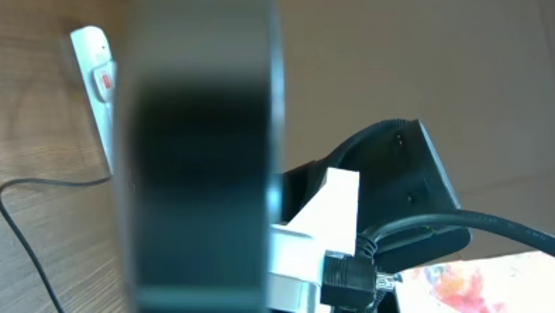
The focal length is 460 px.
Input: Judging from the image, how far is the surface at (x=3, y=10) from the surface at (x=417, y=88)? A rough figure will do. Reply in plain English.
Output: That's roughly 0.72 m.
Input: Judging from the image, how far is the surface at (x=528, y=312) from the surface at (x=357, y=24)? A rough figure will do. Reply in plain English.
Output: That's roughly 2.11 m.
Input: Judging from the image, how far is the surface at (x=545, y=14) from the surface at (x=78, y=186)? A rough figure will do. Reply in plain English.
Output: That's roughly 0.84 m.
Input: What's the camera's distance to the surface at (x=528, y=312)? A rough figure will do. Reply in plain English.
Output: The camera is 2.40 m from the surface at (x=528, y=312).
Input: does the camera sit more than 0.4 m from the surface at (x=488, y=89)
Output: yes
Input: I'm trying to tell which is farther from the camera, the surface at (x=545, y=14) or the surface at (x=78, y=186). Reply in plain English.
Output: It's the surface at (x=545, y=14).
